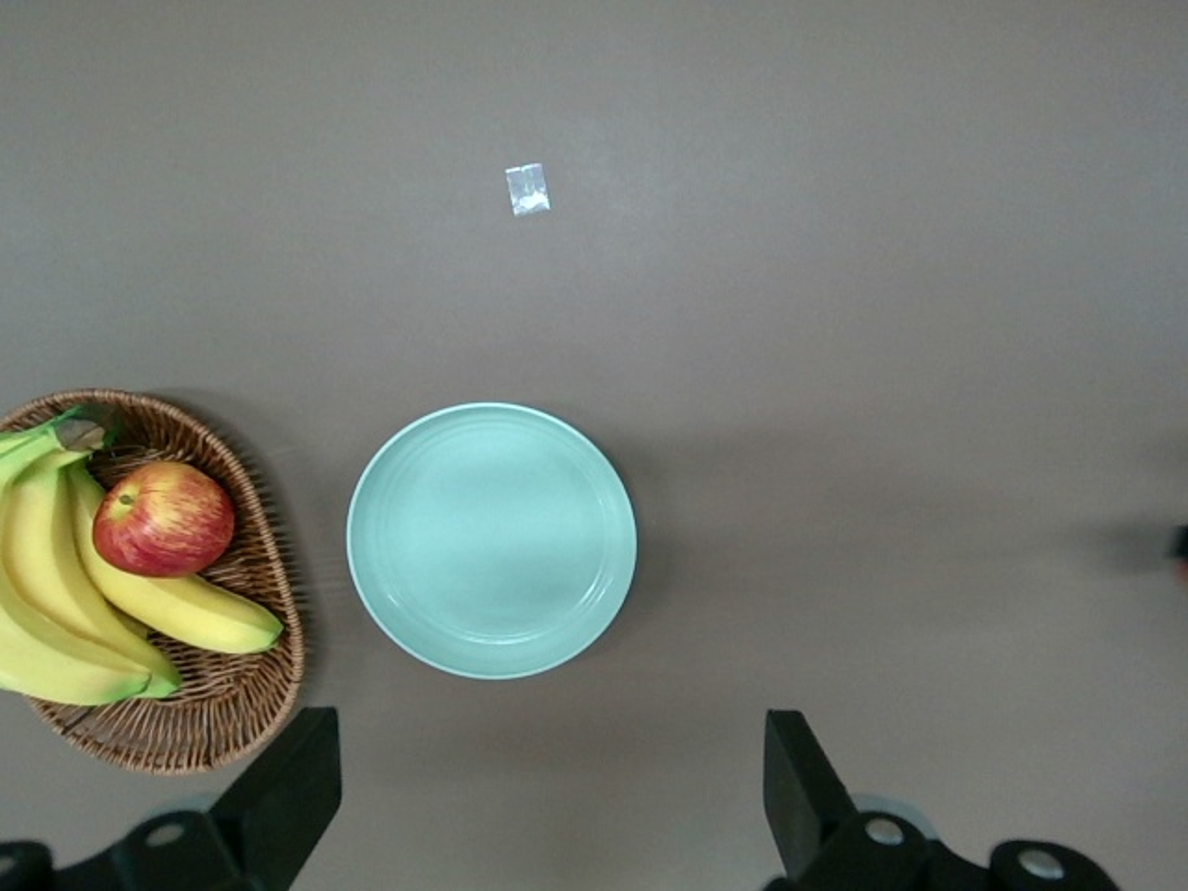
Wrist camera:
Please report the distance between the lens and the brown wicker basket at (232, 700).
The depth is 52.9 cm.
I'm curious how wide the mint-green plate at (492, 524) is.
19.8 cm, roughly.
